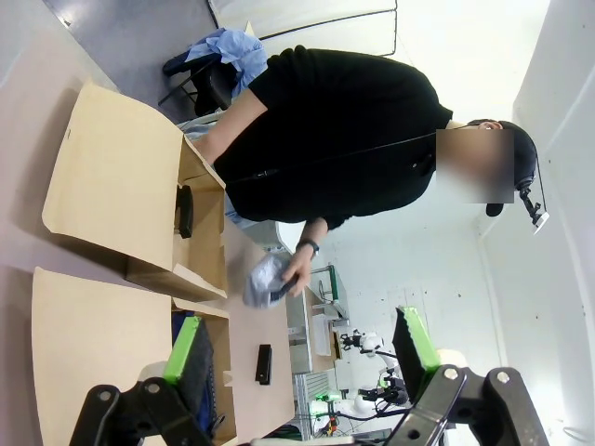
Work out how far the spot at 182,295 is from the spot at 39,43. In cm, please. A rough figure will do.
47

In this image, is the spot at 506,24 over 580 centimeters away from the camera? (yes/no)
No

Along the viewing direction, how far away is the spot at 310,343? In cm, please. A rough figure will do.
211

